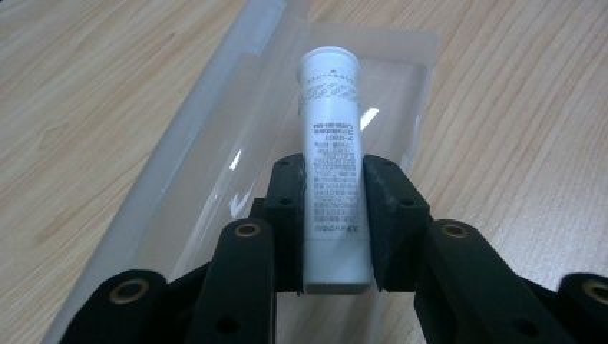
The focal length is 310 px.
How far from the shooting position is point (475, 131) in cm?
14.9

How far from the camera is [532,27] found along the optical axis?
17.3cm

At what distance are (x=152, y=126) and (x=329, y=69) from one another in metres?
0.12

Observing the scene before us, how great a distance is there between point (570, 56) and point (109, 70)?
0.898ft

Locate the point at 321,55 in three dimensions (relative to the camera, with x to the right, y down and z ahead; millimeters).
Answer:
(6, -42, 111)

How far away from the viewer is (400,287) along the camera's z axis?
0.08 metres

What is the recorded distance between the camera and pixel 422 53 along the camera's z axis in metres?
0.18

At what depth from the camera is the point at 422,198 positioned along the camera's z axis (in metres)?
0.08

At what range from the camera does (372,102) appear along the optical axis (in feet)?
0.54

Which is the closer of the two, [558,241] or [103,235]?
[558,241]

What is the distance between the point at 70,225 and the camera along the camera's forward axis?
0.16 meters

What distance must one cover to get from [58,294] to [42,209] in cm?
5.0

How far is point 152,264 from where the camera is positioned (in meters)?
0.14

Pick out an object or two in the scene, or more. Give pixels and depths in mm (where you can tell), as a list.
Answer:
- white tube (330, 165): 94 mm
- light wooden table (86, 108): 195 mm
- clear plastic bag (215, 165)

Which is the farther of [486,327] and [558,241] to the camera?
[558,241]

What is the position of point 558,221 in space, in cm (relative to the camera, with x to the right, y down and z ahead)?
(10.3, 2.0, 12.5)

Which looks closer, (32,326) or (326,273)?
(326,273)

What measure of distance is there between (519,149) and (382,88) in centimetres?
7.2
